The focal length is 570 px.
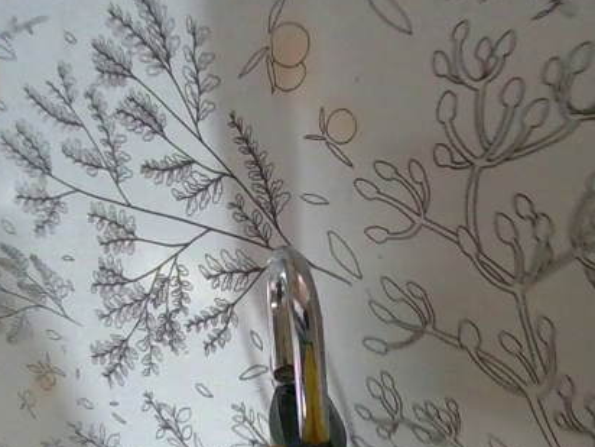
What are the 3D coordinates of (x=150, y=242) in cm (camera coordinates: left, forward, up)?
(3.8, 14.6, -0.5)

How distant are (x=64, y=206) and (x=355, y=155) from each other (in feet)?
0.31

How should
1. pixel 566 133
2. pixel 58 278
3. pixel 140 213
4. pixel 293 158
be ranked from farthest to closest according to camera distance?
pixel 58 278
pixel 140 213
pixel 293 158
pixel 566 133

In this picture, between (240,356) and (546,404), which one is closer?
(546,404)

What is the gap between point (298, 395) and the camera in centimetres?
9.1

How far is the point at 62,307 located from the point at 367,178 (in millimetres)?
108

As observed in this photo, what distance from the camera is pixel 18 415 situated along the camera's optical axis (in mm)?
192

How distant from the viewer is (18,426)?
193mm

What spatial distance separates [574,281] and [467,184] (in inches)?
0.97

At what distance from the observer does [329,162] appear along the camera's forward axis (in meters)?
0.12

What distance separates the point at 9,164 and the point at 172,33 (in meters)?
0.08

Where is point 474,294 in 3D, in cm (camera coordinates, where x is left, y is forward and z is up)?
(-3.3, 10.3, -1.3)

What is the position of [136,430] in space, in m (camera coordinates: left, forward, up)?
(0.046, 0.159, -0.060)

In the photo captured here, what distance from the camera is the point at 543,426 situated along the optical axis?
98 millimetres

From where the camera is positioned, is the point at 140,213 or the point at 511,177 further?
the point at 140,213

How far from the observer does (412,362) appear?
0.364 feet

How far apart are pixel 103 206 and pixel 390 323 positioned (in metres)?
0.09

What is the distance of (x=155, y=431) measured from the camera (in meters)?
0.15

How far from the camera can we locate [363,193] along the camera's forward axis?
11.3 cm

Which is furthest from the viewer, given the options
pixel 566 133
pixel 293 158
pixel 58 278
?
pixel 58 278

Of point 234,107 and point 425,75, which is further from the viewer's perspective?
point 234,107

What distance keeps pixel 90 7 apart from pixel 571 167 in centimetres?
12.1

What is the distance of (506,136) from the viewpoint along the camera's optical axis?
0.10m
